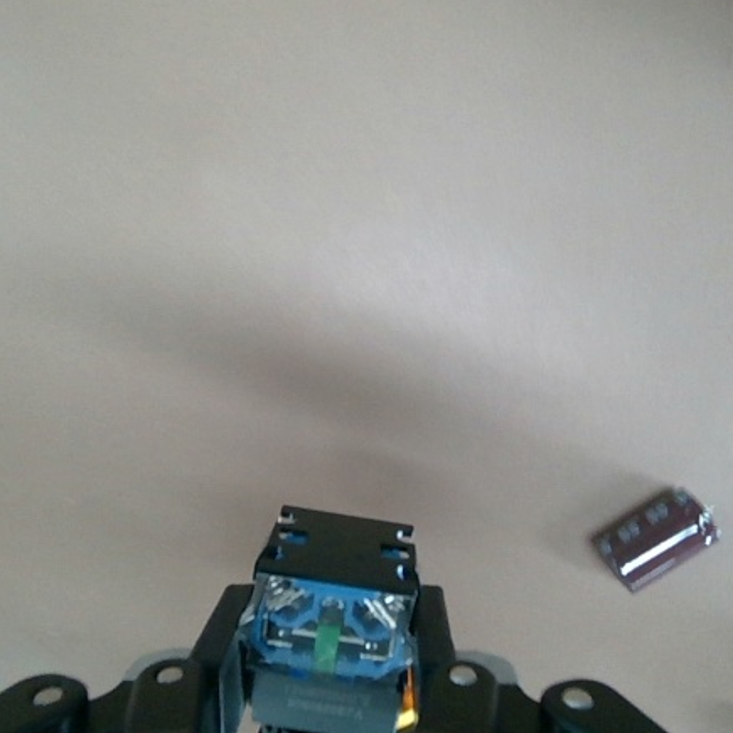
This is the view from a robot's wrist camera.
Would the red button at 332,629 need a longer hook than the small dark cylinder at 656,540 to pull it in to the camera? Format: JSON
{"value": "no"}

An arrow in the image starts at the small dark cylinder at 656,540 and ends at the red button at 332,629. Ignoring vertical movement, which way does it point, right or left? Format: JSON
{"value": "left"}

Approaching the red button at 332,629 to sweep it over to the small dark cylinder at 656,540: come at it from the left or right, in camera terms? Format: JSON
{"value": "left"}

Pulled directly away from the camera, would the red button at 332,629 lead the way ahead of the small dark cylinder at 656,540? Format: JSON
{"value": "no"}

